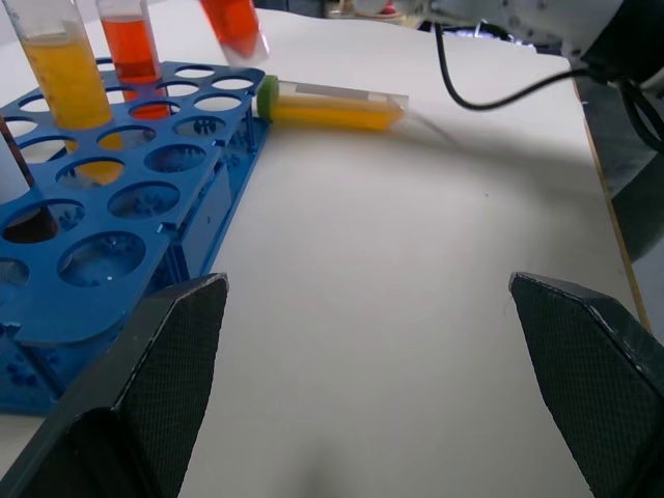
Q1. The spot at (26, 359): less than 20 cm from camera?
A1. yes

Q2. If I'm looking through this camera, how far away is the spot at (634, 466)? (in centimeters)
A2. About 6.1 cm from the camera.

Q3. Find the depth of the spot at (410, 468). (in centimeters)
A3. Estimated at 13.6 cm.

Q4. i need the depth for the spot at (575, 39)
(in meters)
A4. I'd say 0.242 m.

